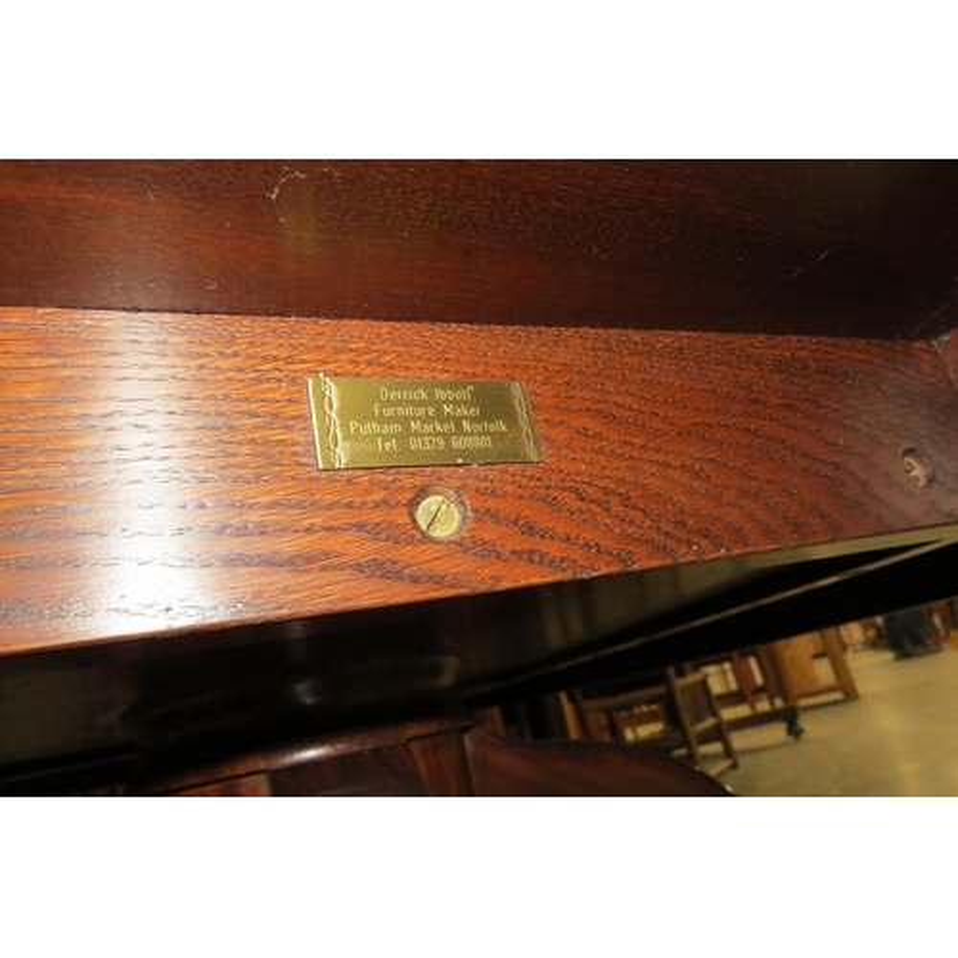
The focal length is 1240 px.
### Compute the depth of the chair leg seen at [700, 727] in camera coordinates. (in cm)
Maybe 491.3 cm.

